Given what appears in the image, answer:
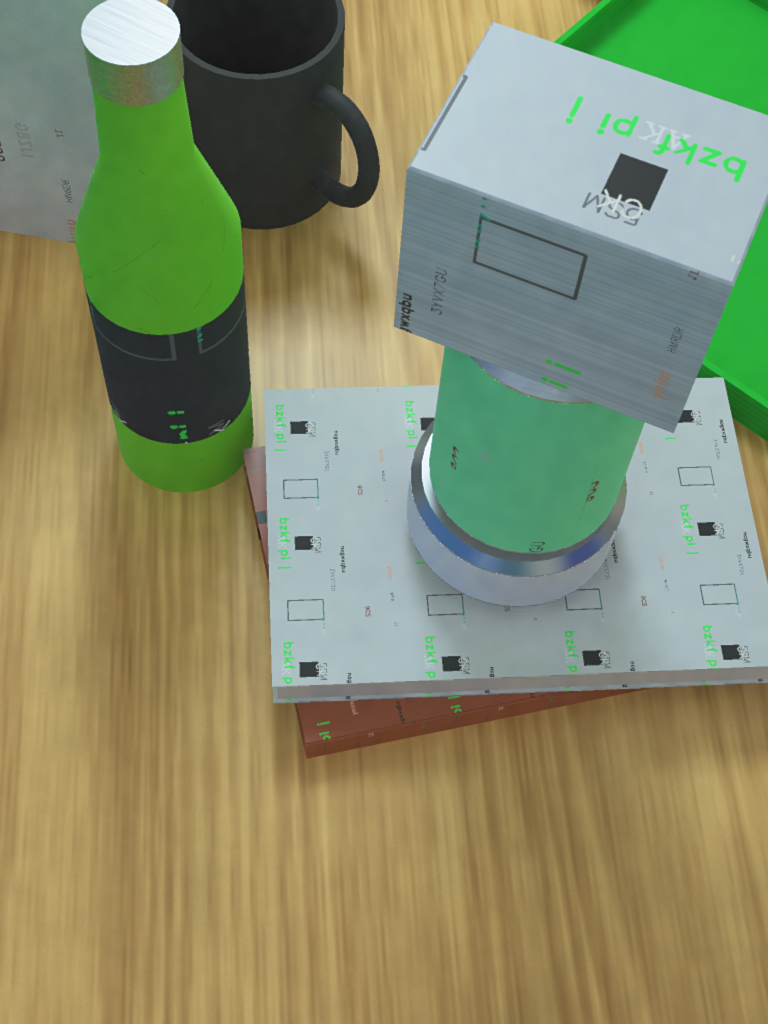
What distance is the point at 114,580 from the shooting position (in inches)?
23.99

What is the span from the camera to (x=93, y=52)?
1.443 ft

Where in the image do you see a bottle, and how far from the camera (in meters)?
(161, 261), 0.503 meters

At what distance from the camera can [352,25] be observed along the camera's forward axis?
2.551 feet

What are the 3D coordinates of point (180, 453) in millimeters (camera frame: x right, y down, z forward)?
(-85, -24, 604)

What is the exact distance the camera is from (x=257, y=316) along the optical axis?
0.680m

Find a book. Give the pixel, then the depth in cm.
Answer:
(450,642), 56.7 cm

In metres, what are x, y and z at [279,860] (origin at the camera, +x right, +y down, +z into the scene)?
(-0.040, 0.133, 0.554)

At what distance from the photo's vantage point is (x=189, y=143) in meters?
0.483

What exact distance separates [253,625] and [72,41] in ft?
0.811

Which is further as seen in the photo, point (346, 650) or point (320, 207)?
point (320, 207)

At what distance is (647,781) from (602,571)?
85 mm

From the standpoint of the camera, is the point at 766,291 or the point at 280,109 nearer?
the point at 280,109

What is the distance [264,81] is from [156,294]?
158 millimetres

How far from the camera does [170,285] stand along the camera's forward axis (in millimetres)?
510

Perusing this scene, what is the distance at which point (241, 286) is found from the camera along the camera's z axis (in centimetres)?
54.5

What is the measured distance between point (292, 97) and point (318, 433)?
15.1 centimetres

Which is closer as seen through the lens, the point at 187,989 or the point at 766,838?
the point at 187,989

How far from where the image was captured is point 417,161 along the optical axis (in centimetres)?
39.8
